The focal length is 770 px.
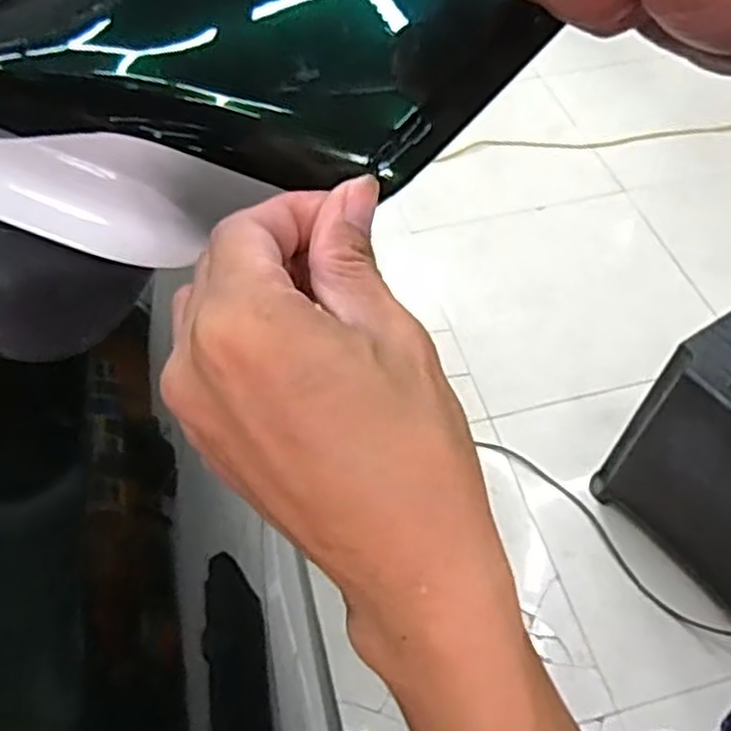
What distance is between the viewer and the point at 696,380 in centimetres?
114.5

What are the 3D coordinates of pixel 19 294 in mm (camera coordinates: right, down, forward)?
(-122, -25, 275)

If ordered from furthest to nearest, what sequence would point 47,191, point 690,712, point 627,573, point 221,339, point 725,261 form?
point 725,261
point 627,573
point 690,712
point 47,191
point 221,339

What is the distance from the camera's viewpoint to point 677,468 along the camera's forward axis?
49.09 inches

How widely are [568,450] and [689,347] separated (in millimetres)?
423

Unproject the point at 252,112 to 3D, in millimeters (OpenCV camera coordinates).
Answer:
(-33, -74, 225)

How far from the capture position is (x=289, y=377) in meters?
0.178

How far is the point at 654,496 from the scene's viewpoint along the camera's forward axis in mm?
1319

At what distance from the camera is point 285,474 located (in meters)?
0.185

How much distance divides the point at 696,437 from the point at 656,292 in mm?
682

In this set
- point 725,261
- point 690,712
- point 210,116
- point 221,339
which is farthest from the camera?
point 725,261

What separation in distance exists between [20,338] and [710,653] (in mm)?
1278

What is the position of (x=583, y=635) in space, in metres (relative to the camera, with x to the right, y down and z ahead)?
(0.364, 0.451, 1.279)

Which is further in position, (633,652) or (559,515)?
(559,515)

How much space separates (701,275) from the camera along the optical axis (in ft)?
5.879

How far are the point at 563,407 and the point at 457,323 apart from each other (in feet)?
0.989

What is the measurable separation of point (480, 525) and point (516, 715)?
0.153 ft

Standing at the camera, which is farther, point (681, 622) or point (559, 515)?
point (559, 515)

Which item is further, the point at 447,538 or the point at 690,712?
the point at 690,712

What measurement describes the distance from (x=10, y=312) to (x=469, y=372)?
1446 mm

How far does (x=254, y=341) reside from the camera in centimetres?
17.6

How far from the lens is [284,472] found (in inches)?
7.28

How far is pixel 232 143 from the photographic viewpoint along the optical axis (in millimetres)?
229
